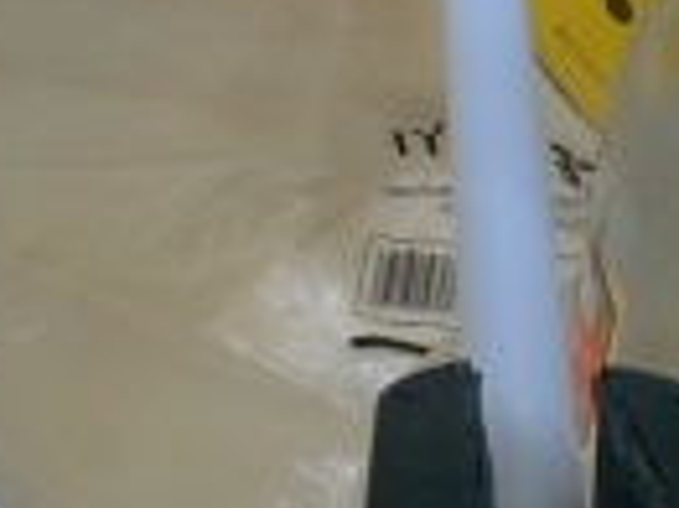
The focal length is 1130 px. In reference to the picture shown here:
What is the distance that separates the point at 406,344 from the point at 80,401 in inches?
3.20

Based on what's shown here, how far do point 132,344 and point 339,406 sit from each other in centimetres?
5.3

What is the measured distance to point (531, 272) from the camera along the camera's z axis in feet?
0.427

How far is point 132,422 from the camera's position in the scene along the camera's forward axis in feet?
0.834

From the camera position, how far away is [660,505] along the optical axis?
7.8 cm

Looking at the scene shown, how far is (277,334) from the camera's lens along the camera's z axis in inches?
11.03

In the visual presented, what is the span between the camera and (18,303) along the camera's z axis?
21.2 cm

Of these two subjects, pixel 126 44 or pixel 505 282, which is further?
pixel 126 44

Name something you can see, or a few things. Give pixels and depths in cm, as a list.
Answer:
- slim white plastic stick (505,251): 13.3 cm

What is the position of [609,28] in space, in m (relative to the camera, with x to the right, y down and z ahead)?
(0.056, -0.046, 0.236)

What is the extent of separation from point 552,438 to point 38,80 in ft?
0.424

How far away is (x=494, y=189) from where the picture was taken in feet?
0.465

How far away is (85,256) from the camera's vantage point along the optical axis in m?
0.229

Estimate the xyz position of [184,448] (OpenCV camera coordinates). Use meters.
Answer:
(-0.036, 0.045, 0.263)

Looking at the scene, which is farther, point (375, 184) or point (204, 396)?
point (375, 184)

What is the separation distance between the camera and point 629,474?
0.084 metres

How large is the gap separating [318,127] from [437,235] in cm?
4.5
